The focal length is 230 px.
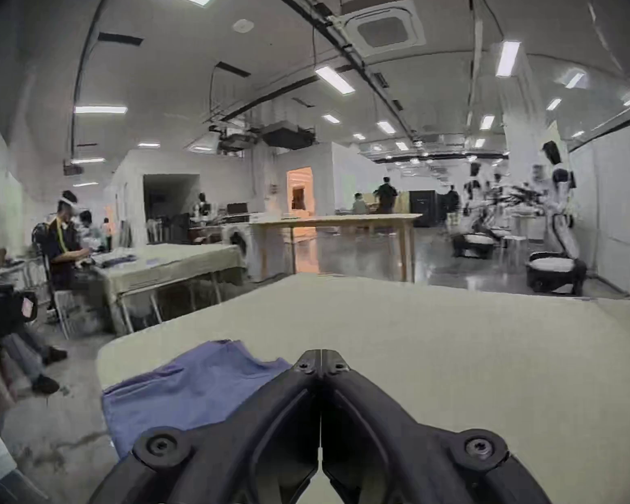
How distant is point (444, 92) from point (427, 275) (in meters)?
6.20

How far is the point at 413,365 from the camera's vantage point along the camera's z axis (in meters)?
0.46

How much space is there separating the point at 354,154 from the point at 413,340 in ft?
25.92

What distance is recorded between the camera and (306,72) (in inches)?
167.11

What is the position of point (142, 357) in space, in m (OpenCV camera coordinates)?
(-0.526, 0.317, 0.525)

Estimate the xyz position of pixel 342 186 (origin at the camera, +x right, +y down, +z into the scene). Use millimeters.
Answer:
(875, -2081, 7116)

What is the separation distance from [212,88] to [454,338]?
21.923 feet

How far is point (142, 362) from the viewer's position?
499 millimetres

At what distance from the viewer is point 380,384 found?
41.5 cm

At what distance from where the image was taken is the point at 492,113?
14.564 ft

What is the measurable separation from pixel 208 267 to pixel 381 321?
4.988 ft

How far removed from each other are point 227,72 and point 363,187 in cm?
548.0

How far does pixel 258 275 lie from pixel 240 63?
183.21 inches

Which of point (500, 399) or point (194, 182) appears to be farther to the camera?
point (194, 182)

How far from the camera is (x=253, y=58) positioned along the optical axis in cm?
367.9

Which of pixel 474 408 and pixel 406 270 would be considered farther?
pixel 406 270

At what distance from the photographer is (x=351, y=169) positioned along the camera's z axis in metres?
7.39

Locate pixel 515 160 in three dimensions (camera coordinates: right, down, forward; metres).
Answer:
(4.559, -2.124, 3.662)

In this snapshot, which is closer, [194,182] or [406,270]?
[406,270]

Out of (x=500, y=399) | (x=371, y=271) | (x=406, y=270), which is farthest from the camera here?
(x=371, y=271)

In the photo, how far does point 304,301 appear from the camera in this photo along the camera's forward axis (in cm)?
94.0

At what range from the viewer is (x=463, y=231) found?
10.457 ft

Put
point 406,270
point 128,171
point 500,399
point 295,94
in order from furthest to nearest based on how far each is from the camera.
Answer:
point 295,94 → point 128,171 → point 406,270 → point 500,399
